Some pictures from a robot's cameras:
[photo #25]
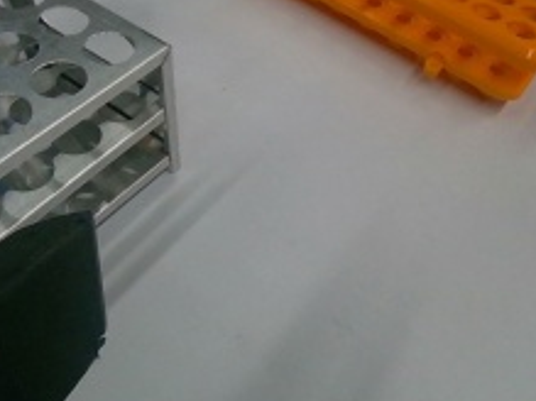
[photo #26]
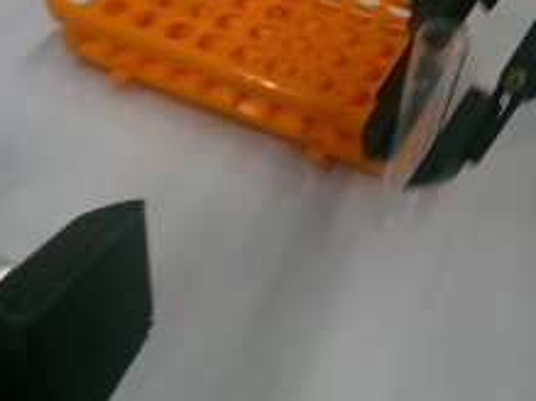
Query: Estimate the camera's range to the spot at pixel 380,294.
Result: 11.0 inches.
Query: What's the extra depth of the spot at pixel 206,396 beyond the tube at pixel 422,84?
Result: 3.8 inches.
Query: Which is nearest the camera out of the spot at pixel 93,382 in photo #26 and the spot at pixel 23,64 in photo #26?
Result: The spot at pixel 93,382 in photo #26.
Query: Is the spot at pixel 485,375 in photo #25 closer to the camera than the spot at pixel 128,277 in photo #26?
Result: No.
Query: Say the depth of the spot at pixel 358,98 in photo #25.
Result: 12.1 inches.
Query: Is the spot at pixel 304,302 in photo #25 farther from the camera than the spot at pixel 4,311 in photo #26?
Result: Yes.
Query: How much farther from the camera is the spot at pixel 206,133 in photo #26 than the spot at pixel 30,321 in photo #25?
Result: 10.4 inches.
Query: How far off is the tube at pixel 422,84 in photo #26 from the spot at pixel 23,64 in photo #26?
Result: 11.9 inches.
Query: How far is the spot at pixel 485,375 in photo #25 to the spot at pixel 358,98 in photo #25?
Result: 6.5 inches.
